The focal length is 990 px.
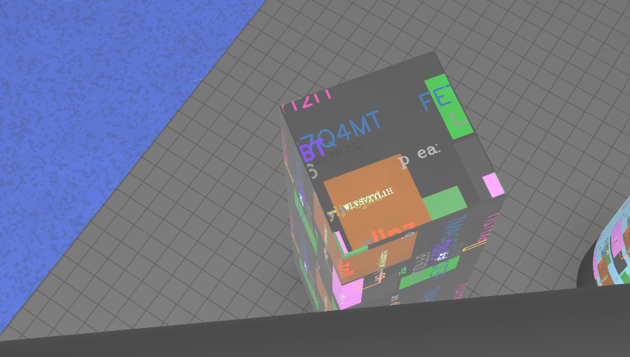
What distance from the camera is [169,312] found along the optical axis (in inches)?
23.16

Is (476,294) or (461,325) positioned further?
(476,294)

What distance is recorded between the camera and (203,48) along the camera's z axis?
1627 mm

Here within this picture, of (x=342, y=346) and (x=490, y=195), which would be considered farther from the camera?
(x=490, y=195)

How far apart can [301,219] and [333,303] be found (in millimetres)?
43

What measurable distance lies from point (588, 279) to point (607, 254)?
0.04 metres

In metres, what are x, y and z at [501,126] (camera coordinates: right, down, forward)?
(0.119, -0.033, 0.633)

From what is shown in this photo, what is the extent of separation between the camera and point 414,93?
410 mm

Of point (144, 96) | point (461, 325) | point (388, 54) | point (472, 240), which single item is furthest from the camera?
point (144, 96)

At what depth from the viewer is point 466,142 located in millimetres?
401

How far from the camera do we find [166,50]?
5.336ft

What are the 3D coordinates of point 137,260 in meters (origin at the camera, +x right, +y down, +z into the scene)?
(-0.108, 0.050, 0.601)

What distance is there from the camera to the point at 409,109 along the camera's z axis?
40.7 cm

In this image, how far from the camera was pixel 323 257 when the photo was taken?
44.7cm

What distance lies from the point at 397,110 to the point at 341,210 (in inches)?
1.95

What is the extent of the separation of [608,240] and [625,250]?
0.090 ft

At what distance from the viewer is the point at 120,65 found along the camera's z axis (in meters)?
1.62
